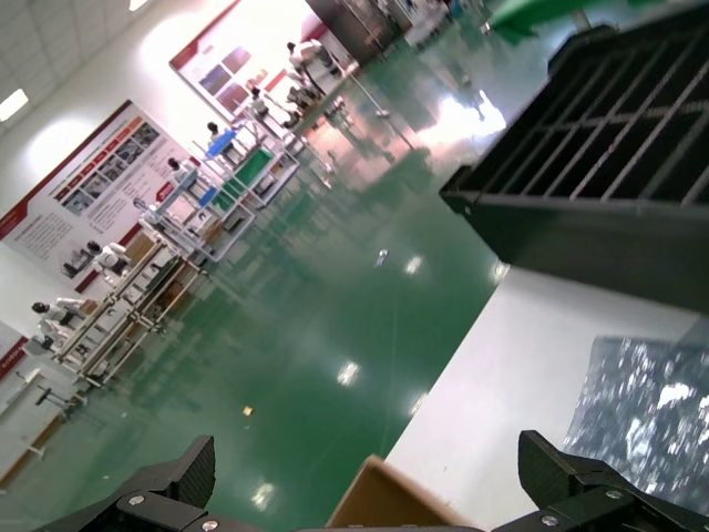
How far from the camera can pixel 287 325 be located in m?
3.304

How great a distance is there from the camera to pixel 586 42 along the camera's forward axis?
611 mm

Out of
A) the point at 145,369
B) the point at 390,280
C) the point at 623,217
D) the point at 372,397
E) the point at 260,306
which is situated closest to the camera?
the point at 623,217

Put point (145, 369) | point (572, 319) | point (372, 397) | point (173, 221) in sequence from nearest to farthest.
point (572, 319) < point (372, 397) < point (145, 369) < point (173, 221)

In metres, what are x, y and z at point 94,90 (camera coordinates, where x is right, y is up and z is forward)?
(-3.476, 2.349, 5.823)

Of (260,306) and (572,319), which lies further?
(260,306)

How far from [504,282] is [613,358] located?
228mm

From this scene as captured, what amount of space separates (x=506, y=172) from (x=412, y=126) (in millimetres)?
3887

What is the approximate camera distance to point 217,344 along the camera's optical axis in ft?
13.355

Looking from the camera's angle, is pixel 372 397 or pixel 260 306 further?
pixel 260 306

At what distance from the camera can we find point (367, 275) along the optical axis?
116.29 inches

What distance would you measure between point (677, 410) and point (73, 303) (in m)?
6.433

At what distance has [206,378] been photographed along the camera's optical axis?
3.682m

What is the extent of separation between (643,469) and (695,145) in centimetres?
30.6

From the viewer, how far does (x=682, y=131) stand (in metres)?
0.455

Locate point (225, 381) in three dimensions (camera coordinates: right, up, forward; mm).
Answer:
(-982, -918, 3380)

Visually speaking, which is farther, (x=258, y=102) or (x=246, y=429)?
(x=258, y=102)

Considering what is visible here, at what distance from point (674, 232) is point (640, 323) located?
141mm

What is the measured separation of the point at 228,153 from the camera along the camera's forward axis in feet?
19.679

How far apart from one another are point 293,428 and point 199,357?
2117mm

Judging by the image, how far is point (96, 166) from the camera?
5.875 meters

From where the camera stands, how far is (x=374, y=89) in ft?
20.369

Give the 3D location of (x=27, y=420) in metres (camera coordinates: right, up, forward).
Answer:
(-4.209, -2.032, 5.577)
